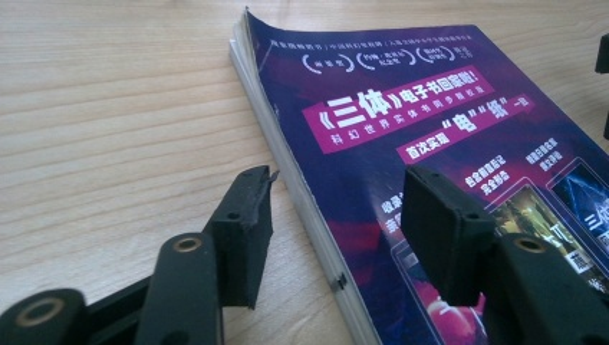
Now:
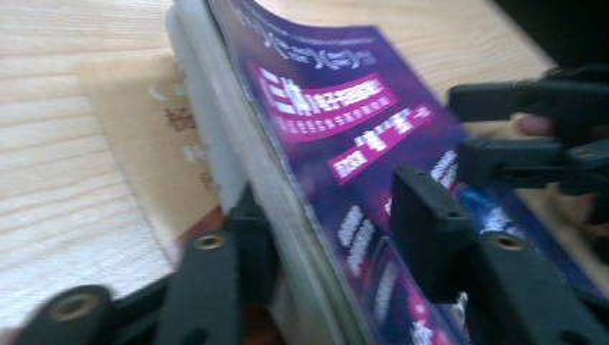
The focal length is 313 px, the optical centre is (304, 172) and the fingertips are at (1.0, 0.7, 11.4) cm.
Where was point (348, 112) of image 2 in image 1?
[438, 100]
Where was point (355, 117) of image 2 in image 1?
[446, 103]
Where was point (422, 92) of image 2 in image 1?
[523, 84]
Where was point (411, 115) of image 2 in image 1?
[509, 103]
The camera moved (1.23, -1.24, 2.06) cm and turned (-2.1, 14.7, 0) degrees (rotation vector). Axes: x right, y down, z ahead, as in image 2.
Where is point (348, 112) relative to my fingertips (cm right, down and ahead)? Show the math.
Match in image 1: (438, 100)
Lens distortion: too large to triangulate
Estimated depth: about 14.9 cm
Right of the camera = (x - centre x) * depth / focal length = (348 - 304) * 14.9 / 313 = 2.1 cm
Down from the camera = (y - centre y) * depth / focal length = (112 - 172) * 14.9 / 313 = -2.9 cm
From the fingertips = (right, down, depth) - fingertips = (2.1, -2.9, 14.9) - (1.0, 0.7, 11.4) = (1.1, -3.6, 3.5) cm
Would the fingertips close on that exact spot? no
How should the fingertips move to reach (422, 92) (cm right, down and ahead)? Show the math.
Match in image 1: (523, 84)
Lens distortion: small
Without the rotation = (523, 84) rotated by (2.1, -14.7, 0) degrees = (421, 84)
Parallax in y = 84 - 92 = -8 px, too small to triangulate
Estimated depth: about 20.5 cm
Right of the camera = (x - centre x) * depth / focal length = (422 - 304) * 20.5 / 313 = 7.7 cm
Down from the camera = (y - centre y) * depth / focal length = (92 - 172) * 20.5 / 313 = -5.2 cm
From the fingertips = (right, down, depth) - fingertips = (7.7, -5.2, 20.5) - (1.0, 0.7, 11.4) = (6.7, -5.9, 9.1) cm
Would the fingertips close on that exact spot? no
